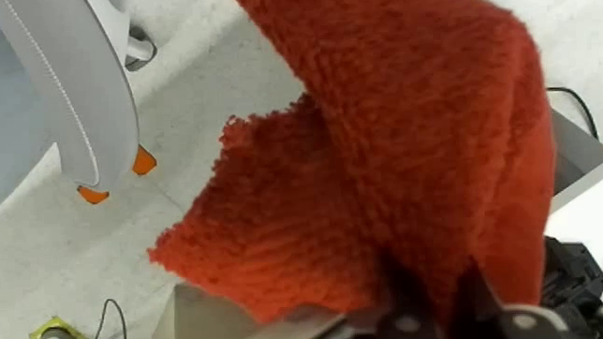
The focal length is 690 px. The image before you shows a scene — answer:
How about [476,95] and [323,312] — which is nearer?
[323,312]

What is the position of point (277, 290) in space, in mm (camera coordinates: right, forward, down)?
(-6, 160, 29)

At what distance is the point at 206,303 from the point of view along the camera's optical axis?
137.8 cm

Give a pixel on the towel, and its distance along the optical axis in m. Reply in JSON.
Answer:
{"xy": [408, 76], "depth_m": 0.157}

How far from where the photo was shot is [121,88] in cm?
35.1

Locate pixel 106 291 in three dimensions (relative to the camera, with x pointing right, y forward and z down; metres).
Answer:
(-0.400, 1.399, 0.251)

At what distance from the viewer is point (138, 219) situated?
52.74 inches

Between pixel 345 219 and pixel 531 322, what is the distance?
49mm

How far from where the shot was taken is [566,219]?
29.23 inches

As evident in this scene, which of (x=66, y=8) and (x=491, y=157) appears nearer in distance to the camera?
(x=491, y=157)

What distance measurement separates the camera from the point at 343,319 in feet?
0.410

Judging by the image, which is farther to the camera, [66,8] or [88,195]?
[88,195]

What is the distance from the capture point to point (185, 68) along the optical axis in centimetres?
123.0

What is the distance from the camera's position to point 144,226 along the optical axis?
134.7 cm

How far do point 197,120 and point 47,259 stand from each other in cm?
41.5

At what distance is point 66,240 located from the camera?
52.63 inches

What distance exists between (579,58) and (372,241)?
1.334 meters

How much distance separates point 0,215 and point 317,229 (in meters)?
1.273
